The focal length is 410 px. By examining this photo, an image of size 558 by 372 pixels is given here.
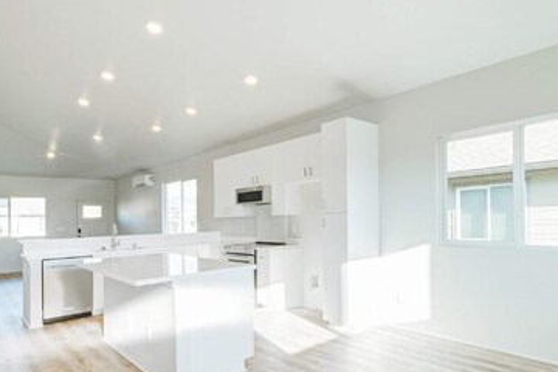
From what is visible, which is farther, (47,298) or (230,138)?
(230,138)

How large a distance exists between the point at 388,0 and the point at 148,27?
226cm

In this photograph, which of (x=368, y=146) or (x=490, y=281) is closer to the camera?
(x=490, y=281)

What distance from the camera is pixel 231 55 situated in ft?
14.1

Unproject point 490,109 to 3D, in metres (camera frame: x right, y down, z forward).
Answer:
(1.97, -0.72, 3.87)

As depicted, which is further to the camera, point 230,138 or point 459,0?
point 230,138

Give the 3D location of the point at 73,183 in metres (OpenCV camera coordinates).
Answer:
(-5.60, -0.06, 10.88)

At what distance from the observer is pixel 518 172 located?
3726 mm

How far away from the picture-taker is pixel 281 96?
5155mm

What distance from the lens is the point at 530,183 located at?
3.70 meters

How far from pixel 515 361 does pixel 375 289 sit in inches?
57.8

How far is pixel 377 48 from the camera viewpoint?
3866mm

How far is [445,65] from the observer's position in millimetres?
3981

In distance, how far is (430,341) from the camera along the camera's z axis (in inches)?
159

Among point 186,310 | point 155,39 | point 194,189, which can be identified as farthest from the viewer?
point 194,189

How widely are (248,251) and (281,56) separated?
109 inches

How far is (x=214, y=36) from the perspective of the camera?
13.1 ft

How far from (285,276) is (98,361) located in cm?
261

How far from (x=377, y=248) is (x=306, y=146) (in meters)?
1.57

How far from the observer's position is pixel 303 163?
527cm

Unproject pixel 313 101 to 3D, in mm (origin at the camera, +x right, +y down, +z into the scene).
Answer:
(432, -1066, 5160)

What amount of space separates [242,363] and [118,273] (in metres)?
1.22

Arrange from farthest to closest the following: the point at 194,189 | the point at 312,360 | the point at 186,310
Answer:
1. the point at 194,189
2. the point at 312,360
3. the point at 186,310
